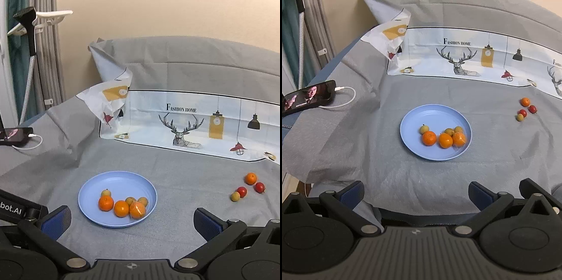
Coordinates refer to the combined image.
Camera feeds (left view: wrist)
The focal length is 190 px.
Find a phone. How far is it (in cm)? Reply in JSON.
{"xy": [8, 136], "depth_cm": 42.4}
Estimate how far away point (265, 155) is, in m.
0.610
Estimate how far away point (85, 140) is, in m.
0.619
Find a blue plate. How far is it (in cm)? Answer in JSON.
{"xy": [118, 180], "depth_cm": 53.3}
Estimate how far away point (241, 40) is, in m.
0.624
